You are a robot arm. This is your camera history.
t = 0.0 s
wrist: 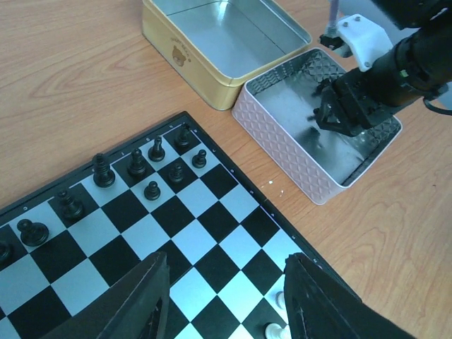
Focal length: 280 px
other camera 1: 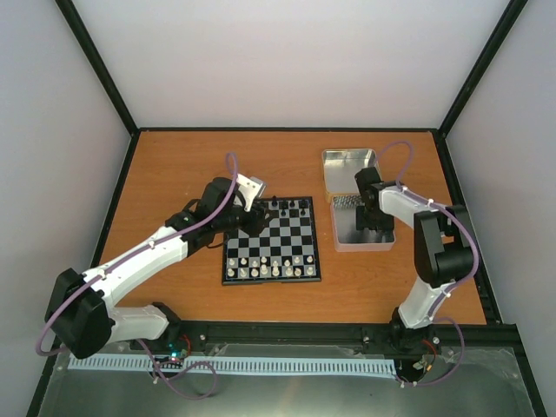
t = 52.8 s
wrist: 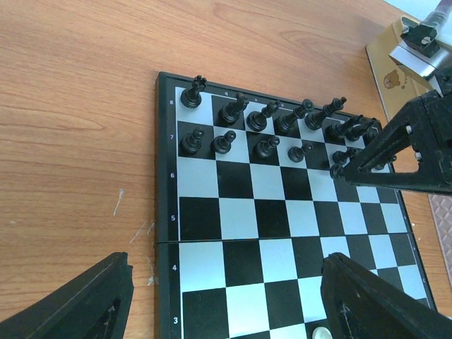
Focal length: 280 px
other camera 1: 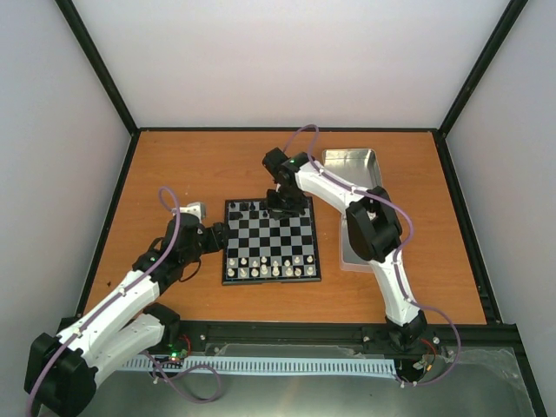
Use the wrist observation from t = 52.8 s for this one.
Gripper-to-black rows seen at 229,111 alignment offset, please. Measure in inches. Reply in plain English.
Needs 0.1 inches right and 0.7 inches up to point at the black rows seen at 229,111.

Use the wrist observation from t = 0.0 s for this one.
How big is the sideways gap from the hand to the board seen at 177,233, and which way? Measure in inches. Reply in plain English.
1.8 inches left to line up with the board seen at 177,233.

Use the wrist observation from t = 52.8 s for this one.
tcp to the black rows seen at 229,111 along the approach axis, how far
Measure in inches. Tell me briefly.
6.5 inches in the pointing direction.

